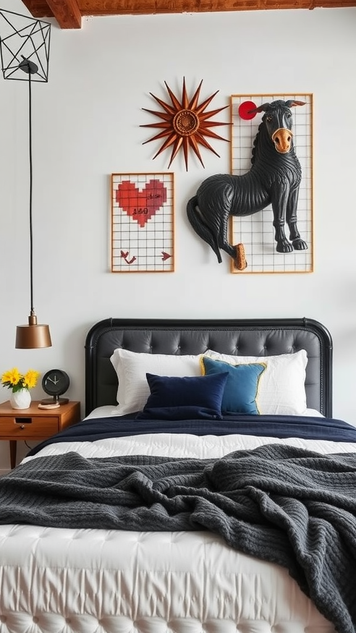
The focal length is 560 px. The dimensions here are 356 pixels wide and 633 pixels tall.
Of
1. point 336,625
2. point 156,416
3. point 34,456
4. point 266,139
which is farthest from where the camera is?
point 266,139

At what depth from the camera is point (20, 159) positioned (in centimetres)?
370

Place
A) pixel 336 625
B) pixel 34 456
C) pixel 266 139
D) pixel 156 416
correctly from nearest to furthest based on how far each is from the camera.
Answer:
pixel 336 625, pixel 34 456, pixel 156 416, pixel 266 139

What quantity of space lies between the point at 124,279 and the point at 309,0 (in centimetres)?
213

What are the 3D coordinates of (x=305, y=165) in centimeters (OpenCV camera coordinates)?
(83, -98, 360)

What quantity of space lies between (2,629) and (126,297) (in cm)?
240

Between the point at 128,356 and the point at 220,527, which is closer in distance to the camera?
the point at 220,527

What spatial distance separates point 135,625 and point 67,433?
4.42 ft

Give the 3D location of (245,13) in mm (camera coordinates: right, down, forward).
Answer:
(435, -1962, 3604)

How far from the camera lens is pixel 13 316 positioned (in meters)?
3.73

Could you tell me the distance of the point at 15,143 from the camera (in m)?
3.71

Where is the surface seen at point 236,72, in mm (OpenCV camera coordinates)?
(380, -1589, 3611)

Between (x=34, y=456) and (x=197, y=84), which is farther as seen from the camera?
(x=197, y=84)

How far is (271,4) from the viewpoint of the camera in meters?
3.58

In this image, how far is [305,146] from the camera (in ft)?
11.8

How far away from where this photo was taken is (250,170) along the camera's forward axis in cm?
359

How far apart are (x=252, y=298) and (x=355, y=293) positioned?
2.19 ft

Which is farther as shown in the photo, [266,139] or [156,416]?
[266,139]

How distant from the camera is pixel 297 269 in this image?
3600 mm

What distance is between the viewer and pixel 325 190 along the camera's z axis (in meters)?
3.59

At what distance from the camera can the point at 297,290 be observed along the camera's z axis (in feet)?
11.9

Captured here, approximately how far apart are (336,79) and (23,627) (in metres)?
3.47

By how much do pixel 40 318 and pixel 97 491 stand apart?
216 centimetres
